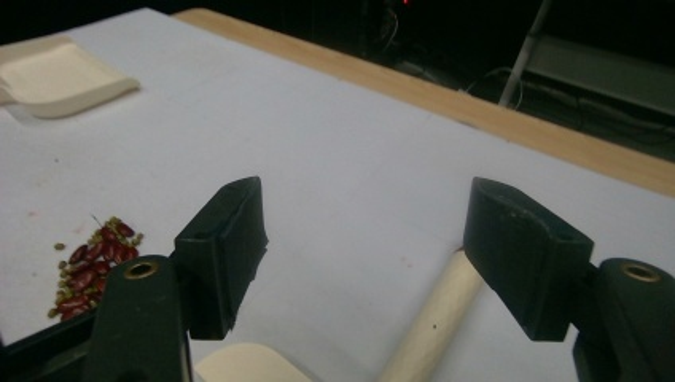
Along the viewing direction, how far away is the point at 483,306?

0.209m.

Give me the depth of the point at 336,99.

0.379m.

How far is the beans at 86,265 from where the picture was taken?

0.218m.

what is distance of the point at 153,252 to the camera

0.231m.

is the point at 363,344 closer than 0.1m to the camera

No.

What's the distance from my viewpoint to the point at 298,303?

0.208m.

